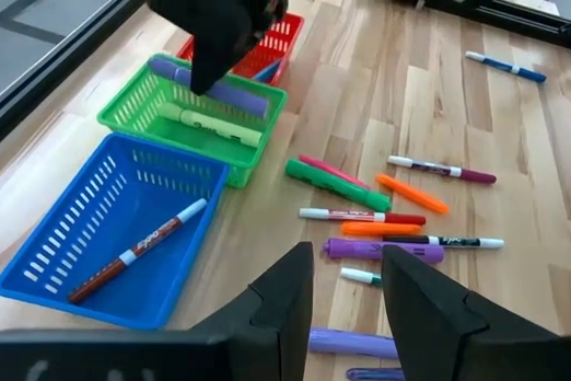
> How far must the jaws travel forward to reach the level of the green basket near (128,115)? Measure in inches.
10.6 inches.
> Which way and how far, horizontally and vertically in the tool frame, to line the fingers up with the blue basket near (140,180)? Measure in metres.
0.191 metres left, 0.045 metres down.
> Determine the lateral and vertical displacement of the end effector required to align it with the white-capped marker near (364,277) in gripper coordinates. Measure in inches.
1.2 inches right, 5.1 inches down.
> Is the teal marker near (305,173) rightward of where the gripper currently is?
No.
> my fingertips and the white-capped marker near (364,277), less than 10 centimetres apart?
No.
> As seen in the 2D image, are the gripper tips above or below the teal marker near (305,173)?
Below.
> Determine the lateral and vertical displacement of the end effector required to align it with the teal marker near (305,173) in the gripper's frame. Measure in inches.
1.1 inches left, 1.9 inches down.
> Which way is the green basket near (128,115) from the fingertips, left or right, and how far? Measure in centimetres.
20.7 centimetres left.
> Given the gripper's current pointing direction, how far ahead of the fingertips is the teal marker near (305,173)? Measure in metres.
0.279 metres.
